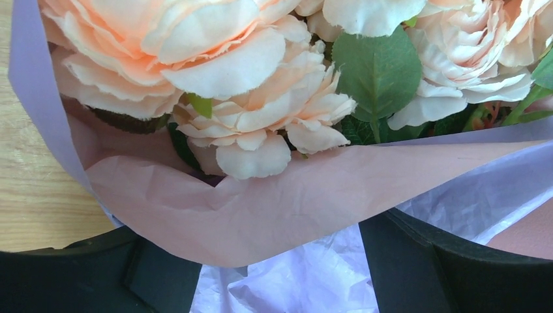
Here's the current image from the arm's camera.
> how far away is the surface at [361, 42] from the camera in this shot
roughly 9.2 cm
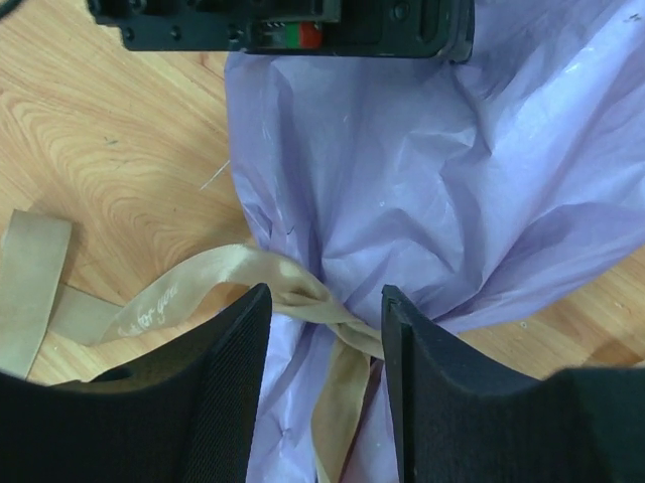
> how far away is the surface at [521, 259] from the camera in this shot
roughly 15.9 cm
